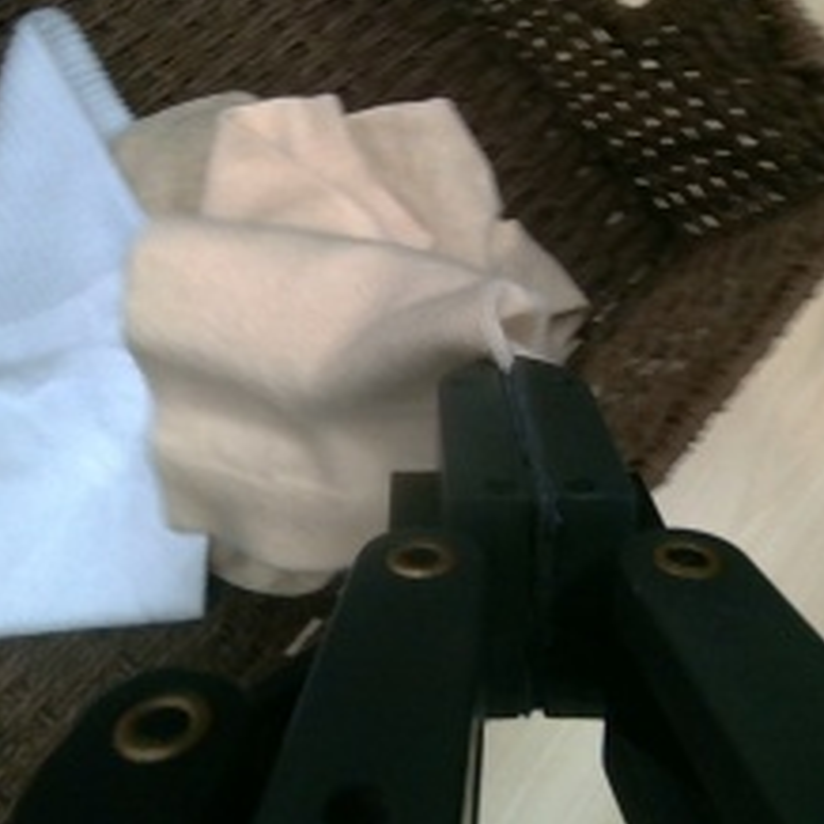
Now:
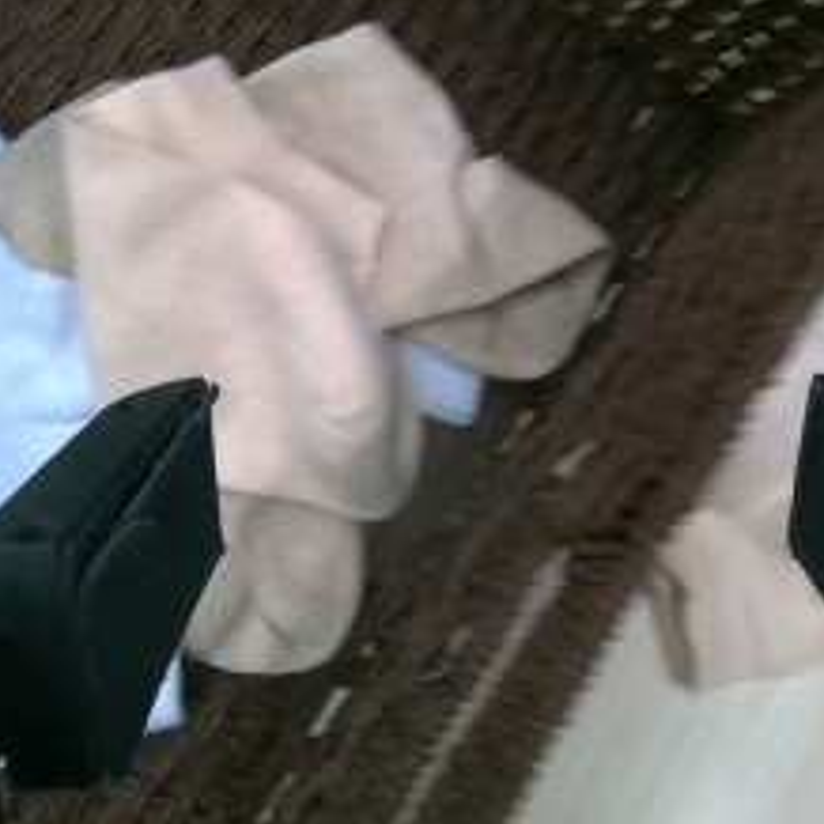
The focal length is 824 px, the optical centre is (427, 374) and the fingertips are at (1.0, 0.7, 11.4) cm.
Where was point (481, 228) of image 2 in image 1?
[501, 271]
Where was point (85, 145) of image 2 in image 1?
[234, 138]
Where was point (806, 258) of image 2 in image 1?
[752, 333]
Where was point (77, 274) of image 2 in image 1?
[203, 236]
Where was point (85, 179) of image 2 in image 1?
[227, 164]
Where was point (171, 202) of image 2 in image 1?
[291, 197]
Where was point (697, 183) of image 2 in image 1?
[648, 275]
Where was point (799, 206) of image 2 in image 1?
[743, 300]
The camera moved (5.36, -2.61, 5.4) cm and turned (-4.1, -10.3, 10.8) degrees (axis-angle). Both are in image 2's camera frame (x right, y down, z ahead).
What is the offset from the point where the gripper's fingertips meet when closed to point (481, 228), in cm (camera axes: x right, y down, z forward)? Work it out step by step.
In image 1: (501, 271)
Lens distortion: small
With the camera's turn undone = (501, 271) rotated by (4.1, 10.3, -10.8) degrees = (628, 180)
Parallax in x = 628 - 481 = 147 px
Pixels from centre = 628 - 427 = 201 px
Depth = (focal length * move right - pixels from centre * move ahead) / parallax = (824 * 5.36 - 201 * 5.4) / 147 = (4416.64 - 1085.4) / 147 = 3331.24 / 147 = 22.7 cm
Right of the camera = (x - centre x) * depth / focal length = (481 - 427) * 22.7 / 824 = 1.5 cm
Down from the camera = (y - centre y) * depth / focal length = (228 - 374) * 22.7 / 824 = -4.0 cm
Offset = (right, down, depth) - fingertips = (1.5, -4.0, 22.7) - (1.0, 0.7, 11.4) = (0.5, -4.7, 11.3) cm
Between the fingers? no
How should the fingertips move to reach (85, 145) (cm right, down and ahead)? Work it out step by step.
In image 1: (234, 138)
Lens distortion: small
With the camera's turn undone = (234, 138) rotated by (4.1, 10.3, -10.8) degrees = (337, 108)
Parallax in x = 337 - 85 = 252 px
Pixels from centre = 337 - 427 = -90 px
Depth = (focal length * move right - pixels from centre * move ahead) / parallax = (824 * 5.36 - (-90) * 5.4) / 252 = (4416.64 - (-486)) / 252 = 4902.64 / 252 = 19.5 cm
Right of the camera = (x - centre x) * depth / focal length = (85 - 427) * 19.5 / 824 = -8.1 cm
Down from the camera = (y - centre y) * depth / focal length = (145 - 374) * 19.5 / 824 = -5.4 cm
Offset = (right, down, depth) - fingertips = (-8.1, -5.4, 19.5) - (1.0, 0.7, 11.4) = (-9.1, -6.1, 8.1) cm
Between the fingers? no
